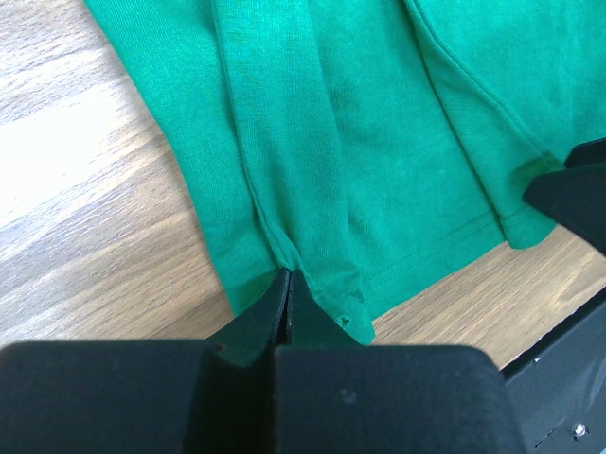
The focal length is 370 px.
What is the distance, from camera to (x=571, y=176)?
0.137 meters

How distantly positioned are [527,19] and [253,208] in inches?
5.91

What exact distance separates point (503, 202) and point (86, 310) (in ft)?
0.599

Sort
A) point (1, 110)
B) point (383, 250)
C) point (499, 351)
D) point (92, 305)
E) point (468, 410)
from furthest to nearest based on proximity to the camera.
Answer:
point (499, 351) > point (383, 250) > point (92, 305) > point (1, 110) > point (468, 410)

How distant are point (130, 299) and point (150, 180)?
0.044 metres

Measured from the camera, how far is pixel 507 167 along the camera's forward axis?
17.2cm

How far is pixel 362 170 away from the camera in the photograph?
153mm

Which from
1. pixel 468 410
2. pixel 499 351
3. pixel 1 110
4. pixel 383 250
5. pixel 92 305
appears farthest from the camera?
pixel 499 351

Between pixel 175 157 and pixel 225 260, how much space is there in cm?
4.1

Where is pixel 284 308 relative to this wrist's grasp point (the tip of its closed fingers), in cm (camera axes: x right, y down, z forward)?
(0.1, 0.3, -4.5)

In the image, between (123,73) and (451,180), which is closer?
(123,73)

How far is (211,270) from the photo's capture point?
14.2 centimetres

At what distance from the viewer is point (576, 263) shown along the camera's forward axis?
22.4 cm

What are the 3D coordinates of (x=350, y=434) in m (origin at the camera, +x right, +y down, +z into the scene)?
(0.004, 0.016, 0.029)

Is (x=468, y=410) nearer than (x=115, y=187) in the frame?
Yes

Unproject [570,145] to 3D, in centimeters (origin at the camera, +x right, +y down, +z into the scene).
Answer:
(13.6, -4.4, 18.8)

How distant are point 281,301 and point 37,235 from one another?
0.083m

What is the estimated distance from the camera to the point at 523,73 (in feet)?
0.558

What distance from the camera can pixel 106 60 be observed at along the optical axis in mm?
115

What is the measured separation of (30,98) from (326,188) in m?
0.099

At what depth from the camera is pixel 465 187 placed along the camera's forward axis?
6.85 inches

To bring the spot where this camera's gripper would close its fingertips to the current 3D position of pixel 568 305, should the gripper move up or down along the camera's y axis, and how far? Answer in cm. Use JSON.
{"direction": "down", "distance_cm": 2.8}

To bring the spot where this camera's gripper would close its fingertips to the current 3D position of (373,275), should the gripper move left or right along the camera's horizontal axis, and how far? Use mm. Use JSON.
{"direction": "right", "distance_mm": 37}

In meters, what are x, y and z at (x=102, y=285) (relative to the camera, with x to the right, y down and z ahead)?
(-0.071, 0.019, 0.129)

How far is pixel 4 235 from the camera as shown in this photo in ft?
0.378

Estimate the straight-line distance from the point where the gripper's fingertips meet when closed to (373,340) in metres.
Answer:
0.061
